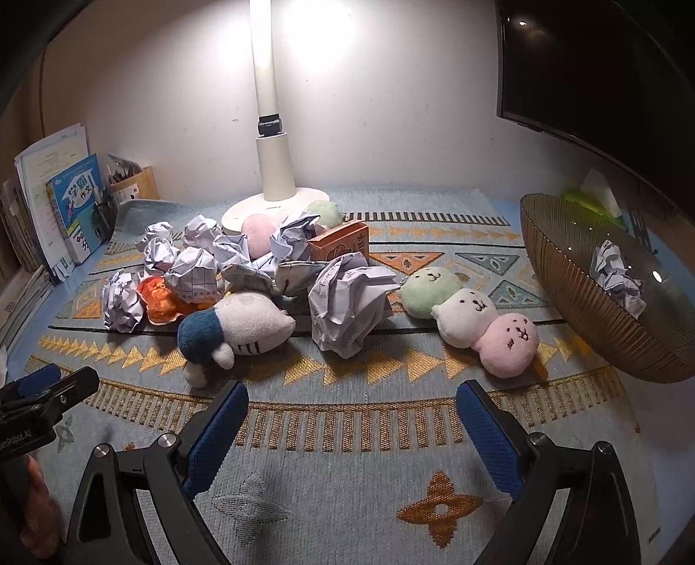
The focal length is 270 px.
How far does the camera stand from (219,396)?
90 millimetres

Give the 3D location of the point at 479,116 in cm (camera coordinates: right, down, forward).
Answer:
(21.2, -31.3, 31.6)

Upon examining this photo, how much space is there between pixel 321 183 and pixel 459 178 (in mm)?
237

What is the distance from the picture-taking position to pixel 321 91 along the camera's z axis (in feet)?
1.01

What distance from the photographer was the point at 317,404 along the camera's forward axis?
0.498 feet

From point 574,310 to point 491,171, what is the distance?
1.162 ft

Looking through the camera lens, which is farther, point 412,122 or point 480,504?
point 412,122

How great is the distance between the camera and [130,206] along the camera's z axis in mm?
331

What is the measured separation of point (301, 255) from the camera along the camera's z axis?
23.4 cm

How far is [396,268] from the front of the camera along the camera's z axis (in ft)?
0.82

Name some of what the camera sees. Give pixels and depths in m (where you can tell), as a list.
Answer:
- blue cap (200, 336): 0.144 m
- orange box (341, 246): 0.222 m
- dark monitor (587, 74)
- green tissue pack (595, 196)
- white desk lamp (272, 174): 0.335 m
- brown ribbed bowl (578, 296): 0.125 m

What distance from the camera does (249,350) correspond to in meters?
0.16

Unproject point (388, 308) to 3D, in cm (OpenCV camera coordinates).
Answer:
(2.8, 0.0, 19.0)

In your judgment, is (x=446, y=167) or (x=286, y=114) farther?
(x=446, y=167)

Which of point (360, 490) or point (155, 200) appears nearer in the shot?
point (360, 490)

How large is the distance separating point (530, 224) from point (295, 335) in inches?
7.89

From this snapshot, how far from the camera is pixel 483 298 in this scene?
0.564ft
